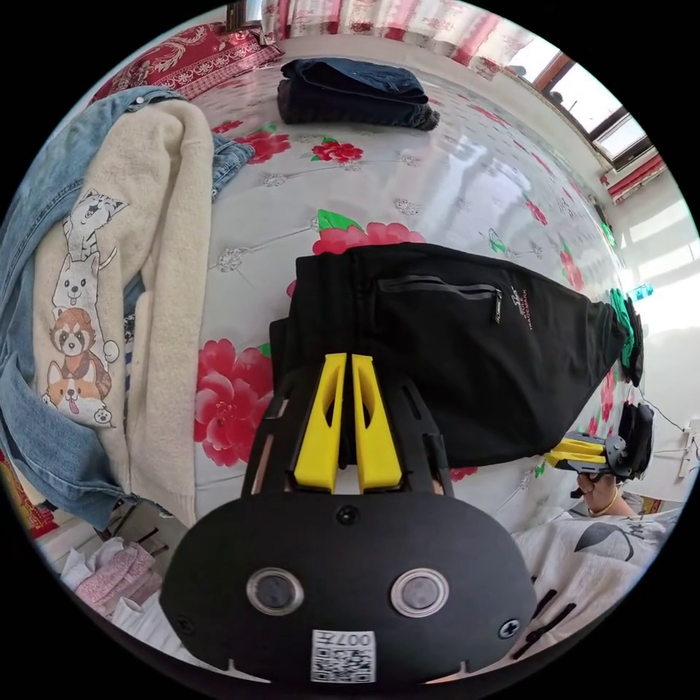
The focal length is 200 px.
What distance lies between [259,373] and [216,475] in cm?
14.3

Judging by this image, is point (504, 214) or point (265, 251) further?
point (504, 214)

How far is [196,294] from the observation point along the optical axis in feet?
0.654

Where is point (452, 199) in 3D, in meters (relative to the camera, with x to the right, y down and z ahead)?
(0.188, -0.290, 0.286)

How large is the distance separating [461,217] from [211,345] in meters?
0.438

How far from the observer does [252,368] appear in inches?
8.54

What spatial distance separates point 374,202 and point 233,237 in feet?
0.700

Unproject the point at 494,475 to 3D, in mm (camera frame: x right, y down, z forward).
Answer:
(214, 178, 229)

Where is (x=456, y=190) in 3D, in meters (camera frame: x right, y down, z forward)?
(0.208, -0.325, 0.292)

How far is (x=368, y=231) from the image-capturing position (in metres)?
0.252

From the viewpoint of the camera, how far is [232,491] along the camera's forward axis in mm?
193

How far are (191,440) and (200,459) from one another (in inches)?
1.16

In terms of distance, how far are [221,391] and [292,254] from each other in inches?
7.41

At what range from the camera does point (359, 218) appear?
0.831 feet

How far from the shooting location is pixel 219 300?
21.8 centimetres

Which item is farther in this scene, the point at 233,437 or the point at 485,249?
the point at 485,249

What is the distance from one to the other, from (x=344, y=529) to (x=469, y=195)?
51.3 centimetres

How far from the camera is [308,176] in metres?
0.254

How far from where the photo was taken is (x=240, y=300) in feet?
0.727

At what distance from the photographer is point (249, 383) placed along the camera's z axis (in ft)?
0.705

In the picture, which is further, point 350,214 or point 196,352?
point 350,214
